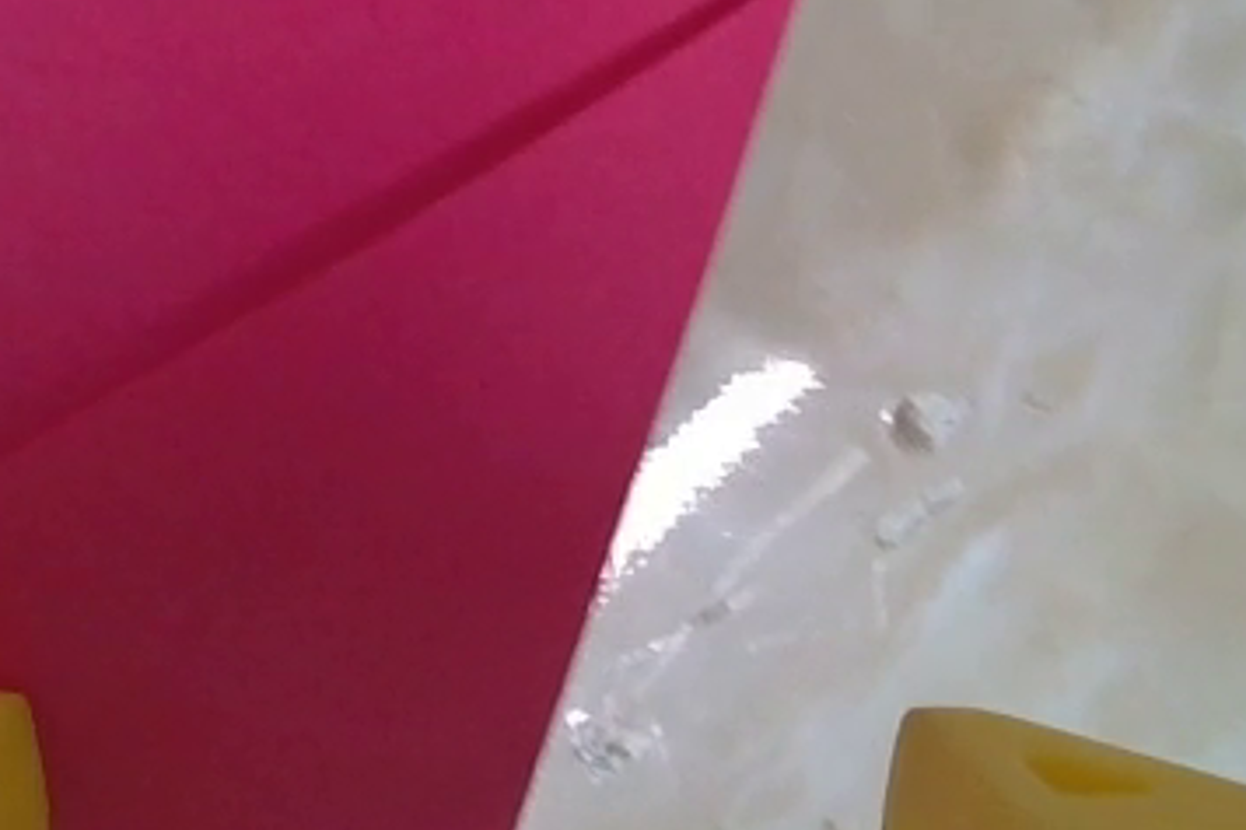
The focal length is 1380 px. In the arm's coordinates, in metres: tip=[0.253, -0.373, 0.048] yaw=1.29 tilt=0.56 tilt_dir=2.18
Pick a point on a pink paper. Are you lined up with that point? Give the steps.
Pink paper: at (281, 586)
Where the gripper would land: (395, 693)
Offset right in the image ≈ -0.009 m
Offset up in the image ≈ 0.009 m
Image right, in the arm's axes = (cos(yaw), sin(yaw)) = (cos(1.29), sin(1.29)) = (0.277, 0.961)
Image up, in the arm's axes = (-sin(yaw), cos(yaw)) = (-0.961, 0.277)
Move = offset right × image right + offset up × image up = -0.009 × (0.277, 0.961) + 0.009 × (-0.961, 0.277) = (-0.011, -0.006) m
Goal = tip + move = (0.253, -0.373) + (-0.011, -0.006) = (0.242, -0.379) m
Length of the move = √((-0.011)² + (-0.006)²) = 0.013 m
Lined up (within 0.02 m)? 0.013 < 0.02, so yes
